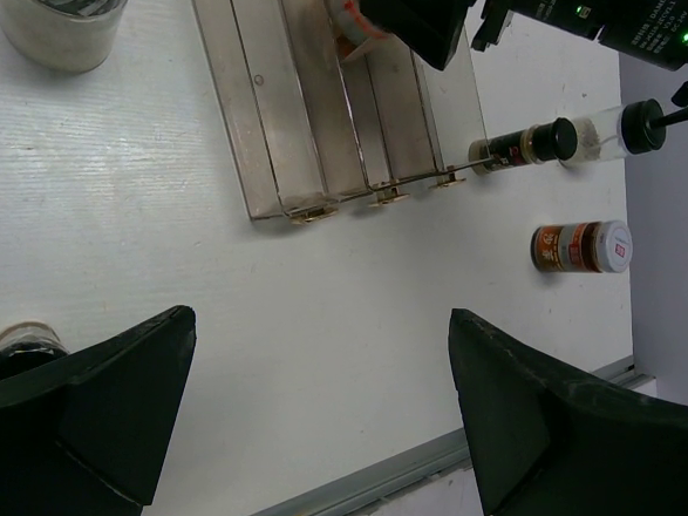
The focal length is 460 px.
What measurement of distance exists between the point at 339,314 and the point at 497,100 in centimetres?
33.5

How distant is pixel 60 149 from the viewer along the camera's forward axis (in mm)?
300

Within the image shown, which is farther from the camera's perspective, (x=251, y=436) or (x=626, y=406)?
(x=251, y=436)

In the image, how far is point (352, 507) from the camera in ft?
1.415

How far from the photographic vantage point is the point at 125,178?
1.060 feet

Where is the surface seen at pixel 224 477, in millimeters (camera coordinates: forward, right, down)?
(361, -96, 176)

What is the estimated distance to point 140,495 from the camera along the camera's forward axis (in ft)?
0.354

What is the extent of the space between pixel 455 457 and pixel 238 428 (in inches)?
10.55

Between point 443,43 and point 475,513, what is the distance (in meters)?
0.492

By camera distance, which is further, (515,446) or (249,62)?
(249,62)

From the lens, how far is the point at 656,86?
2.426 ft

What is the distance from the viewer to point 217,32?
36.2 cm

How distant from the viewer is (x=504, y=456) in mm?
99

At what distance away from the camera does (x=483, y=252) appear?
54.1 centimetres

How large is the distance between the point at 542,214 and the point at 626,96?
329 millimetres

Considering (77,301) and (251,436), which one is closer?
(77,301)

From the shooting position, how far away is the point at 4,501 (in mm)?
65

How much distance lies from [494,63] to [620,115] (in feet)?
0.546

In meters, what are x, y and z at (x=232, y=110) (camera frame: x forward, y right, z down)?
(0.369, -0.089, -0.118)

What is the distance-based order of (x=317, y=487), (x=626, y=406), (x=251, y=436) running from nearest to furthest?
(x=626, y=406) → (x=251, y=436) → (x=317, y=487)

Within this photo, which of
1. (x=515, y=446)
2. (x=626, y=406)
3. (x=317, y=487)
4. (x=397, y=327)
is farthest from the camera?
(x=397, y=327)

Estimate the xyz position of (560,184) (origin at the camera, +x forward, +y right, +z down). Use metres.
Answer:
(0.634, 0.297, -0.100)

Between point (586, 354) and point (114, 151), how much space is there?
65.9 cm
